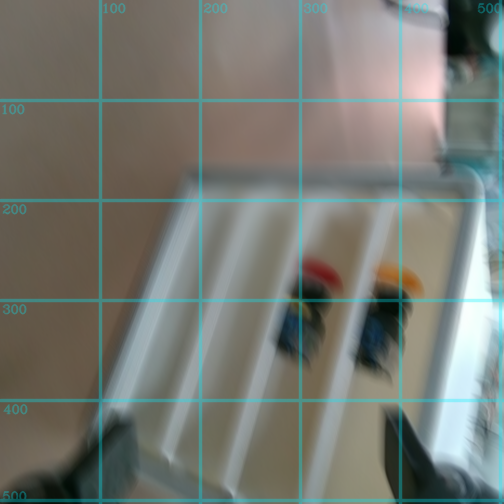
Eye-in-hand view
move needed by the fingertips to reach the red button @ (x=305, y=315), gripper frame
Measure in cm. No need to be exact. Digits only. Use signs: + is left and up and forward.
[-2, 1, 17]
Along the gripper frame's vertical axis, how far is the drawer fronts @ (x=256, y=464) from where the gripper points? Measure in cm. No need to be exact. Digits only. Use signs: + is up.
-10
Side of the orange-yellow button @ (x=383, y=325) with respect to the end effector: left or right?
right
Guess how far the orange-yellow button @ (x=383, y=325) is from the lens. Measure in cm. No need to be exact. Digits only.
31
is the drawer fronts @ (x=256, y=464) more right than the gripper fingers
no
